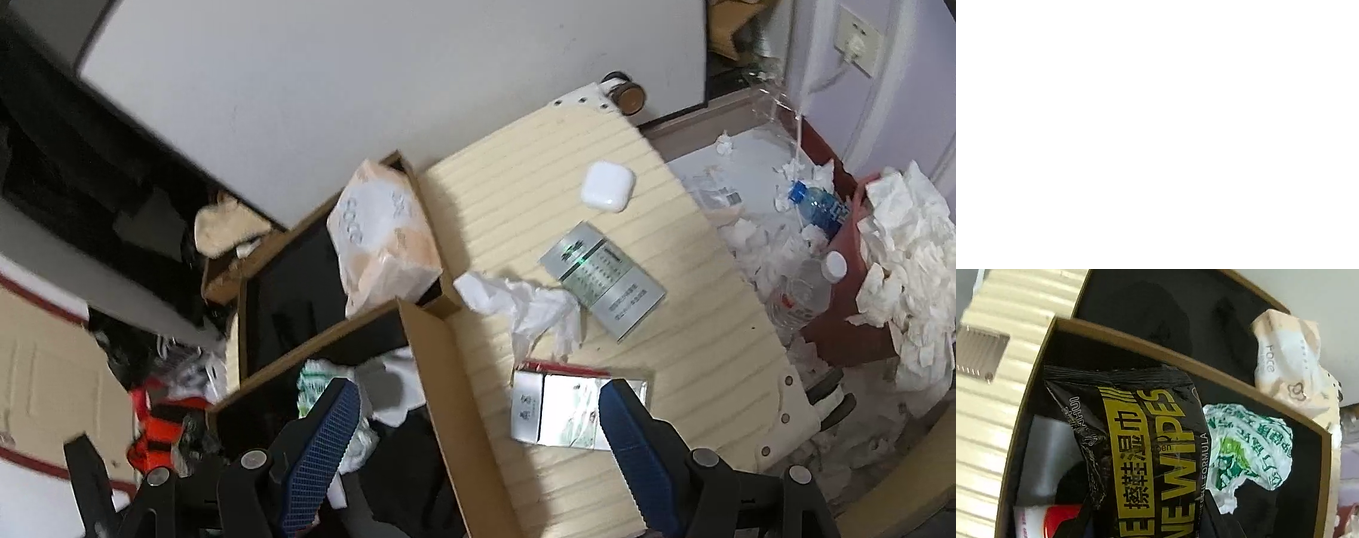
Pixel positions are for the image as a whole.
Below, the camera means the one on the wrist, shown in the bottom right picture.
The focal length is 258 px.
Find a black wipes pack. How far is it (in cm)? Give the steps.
Location: (1143, 477)
Edge pixels: (1088, 474), (1209, 437)
Apparent size = sqrt((1209 - 1088)^2 + (474 - 437)^2) = 127 px
True size ≈ 5.0 cm
Depth = focal length * true size / apparent size = 258 * 5.0 / 127 = 10.2 cm
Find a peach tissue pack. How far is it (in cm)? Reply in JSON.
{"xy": [1289, 364], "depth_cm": 26.4}
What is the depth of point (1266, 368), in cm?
28.8
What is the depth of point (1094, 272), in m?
0.245
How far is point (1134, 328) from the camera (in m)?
0.254
